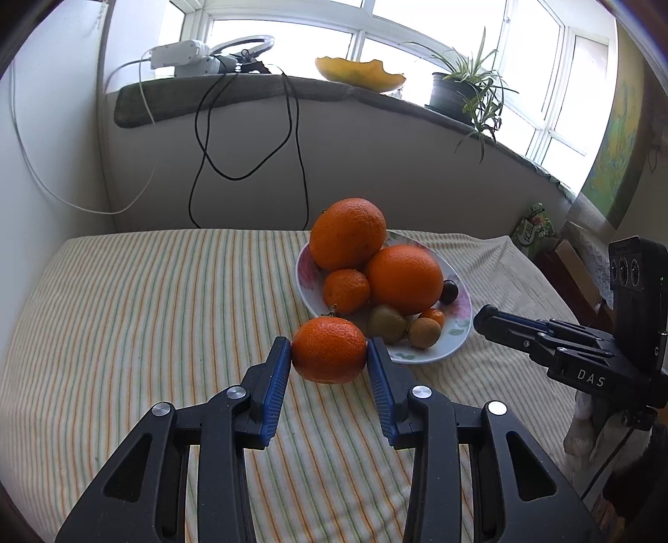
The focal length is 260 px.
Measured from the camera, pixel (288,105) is 34.6 cm away.
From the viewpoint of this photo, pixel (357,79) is 36.6 cm away.
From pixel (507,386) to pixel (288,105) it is 48.5 cm.
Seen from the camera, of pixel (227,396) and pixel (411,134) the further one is pixel (411,134).
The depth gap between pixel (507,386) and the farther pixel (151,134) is 11.4 cm.
